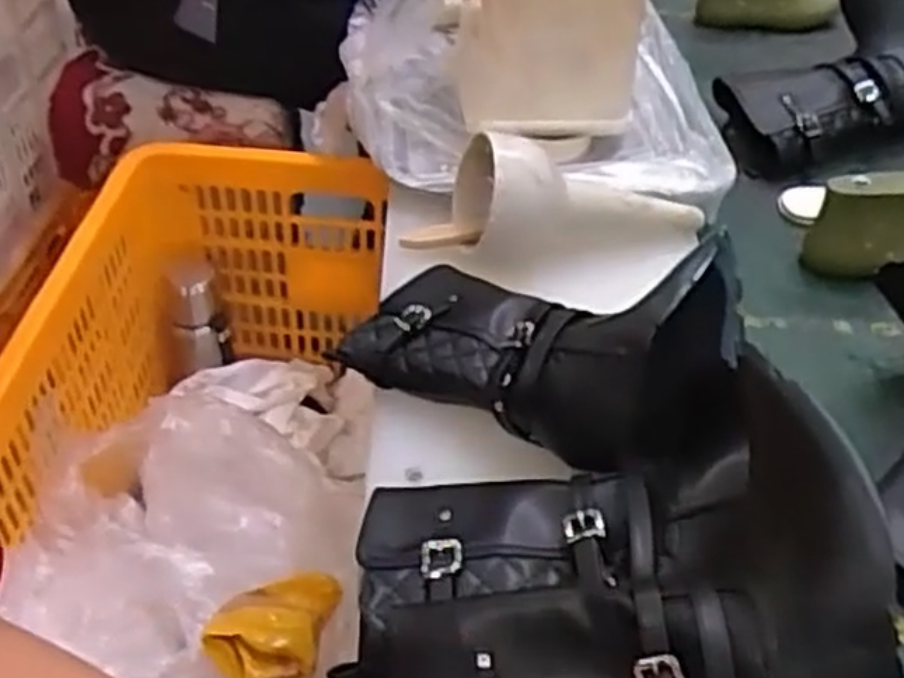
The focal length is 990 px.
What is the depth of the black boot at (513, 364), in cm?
60.5
